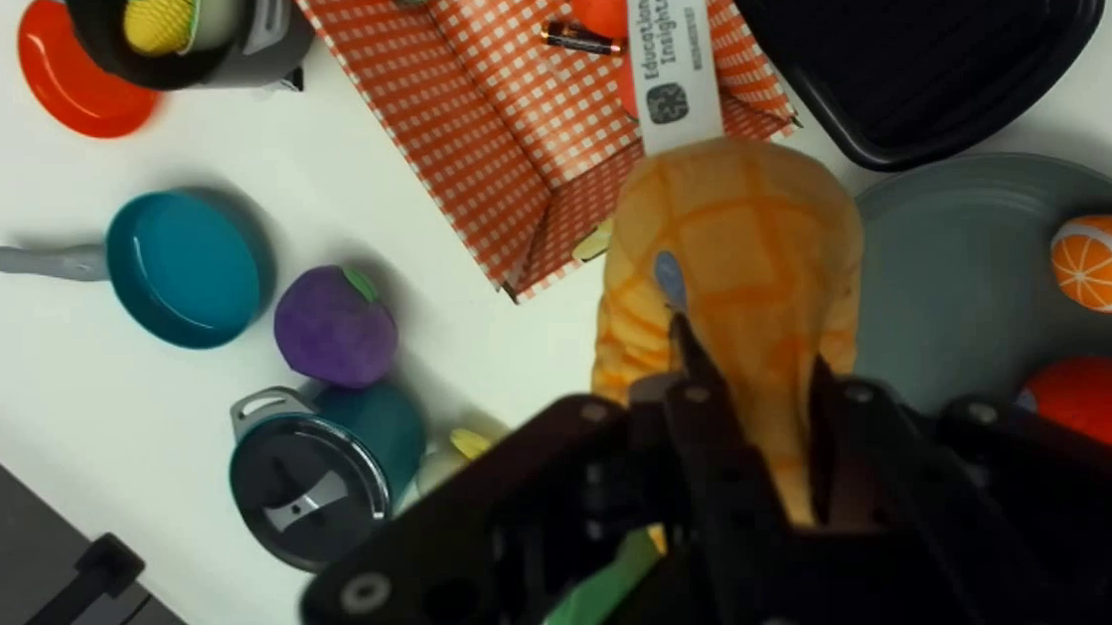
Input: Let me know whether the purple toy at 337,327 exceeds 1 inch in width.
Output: yes
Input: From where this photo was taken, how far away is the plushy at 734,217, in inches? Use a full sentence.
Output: In this image, the depth of the plushy at 734,217 is roughly 6.5 inches.
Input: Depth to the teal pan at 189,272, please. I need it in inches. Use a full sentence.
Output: Looking through the camera, the teal pan at 189,272 is about 20.6 inches away.
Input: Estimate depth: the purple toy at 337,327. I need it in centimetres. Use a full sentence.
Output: The purple toy at 337,327 lies at roughly 46.5 centimetres from the camera.
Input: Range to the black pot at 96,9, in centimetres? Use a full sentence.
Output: From the lens, the black pot at 96,9 is about 40.6 centimetres away.
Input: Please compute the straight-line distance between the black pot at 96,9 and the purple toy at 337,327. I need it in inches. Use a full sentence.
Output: The straight-line distance between the black pot at 96,9 and the purple toy at 337,327 is 8.7 inches.
